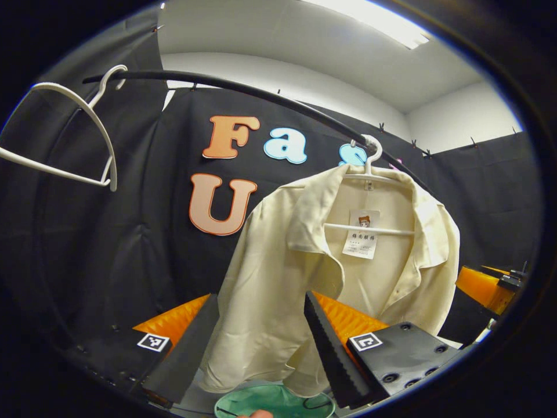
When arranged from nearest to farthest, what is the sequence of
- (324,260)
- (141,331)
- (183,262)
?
(141,331) → (324,260) → (183,262)

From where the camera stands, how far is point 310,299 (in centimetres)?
13.0

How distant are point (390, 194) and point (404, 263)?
134 millimetres

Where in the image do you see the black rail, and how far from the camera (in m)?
[238, 87], 0.200 m

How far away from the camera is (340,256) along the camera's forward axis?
0.292 meters

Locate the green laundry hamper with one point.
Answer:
(274, 402)

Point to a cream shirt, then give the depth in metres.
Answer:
(285,278), 0.284 metres

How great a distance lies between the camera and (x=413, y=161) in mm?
999

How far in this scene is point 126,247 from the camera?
1.960 feet

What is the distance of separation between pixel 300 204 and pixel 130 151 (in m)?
0.834

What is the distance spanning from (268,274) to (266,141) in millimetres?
830

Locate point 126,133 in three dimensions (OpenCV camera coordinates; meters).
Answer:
(-0.663, -0.391, 0.547)

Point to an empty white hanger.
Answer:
(76, 133)

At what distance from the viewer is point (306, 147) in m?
0.955

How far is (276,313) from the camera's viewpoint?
27.3cm

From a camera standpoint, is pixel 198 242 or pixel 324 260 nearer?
pixel 324 260

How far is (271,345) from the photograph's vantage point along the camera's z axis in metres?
0.260

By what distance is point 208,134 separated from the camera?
2.847 ft

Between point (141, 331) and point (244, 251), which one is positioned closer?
point (141, 331)

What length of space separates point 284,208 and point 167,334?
27.1cm

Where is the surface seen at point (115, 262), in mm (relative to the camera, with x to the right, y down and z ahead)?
(-664, 253, 513)
